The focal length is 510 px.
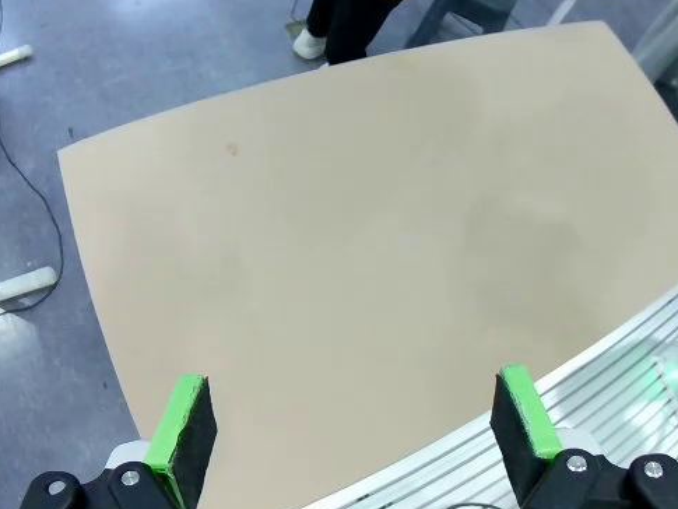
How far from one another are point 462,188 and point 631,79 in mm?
581

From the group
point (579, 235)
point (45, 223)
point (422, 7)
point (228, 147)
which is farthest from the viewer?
point (422, 7)

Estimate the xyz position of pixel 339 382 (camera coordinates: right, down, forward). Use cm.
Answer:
(0.0, 16.7, 65.1)

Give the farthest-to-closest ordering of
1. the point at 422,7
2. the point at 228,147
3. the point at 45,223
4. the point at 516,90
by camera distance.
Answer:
1. the point at 422,7
2. the point at 45,223
3. the point at 516,90
4. the point at 228,147

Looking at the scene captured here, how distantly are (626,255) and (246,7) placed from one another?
5.933 feet

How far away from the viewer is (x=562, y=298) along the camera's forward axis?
0.747m

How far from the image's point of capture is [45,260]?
1490mm

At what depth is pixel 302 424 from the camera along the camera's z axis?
0.625 meters

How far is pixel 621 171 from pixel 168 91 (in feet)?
5.117

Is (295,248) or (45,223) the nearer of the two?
(295,248)

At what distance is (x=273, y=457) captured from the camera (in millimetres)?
605

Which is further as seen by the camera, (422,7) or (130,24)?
(422,7)

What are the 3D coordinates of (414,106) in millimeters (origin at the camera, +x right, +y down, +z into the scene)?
(126, -246, 817)

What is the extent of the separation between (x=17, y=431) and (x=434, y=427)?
134.6 centimetres

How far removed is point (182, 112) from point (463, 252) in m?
0.481

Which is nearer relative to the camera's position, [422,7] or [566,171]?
[566,171]

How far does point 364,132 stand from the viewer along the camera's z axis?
2.573ft

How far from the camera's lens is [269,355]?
25.48 inches

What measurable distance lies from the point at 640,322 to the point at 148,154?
0.980 m

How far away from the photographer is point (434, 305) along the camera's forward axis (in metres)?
0.707

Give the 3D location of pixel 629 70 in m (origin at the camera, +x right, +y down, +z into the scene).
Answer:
(0.667, -0.421, 0.978)

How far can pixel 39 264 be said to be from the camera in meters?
1.483

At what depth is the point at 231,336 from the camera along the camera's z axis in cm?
64.7
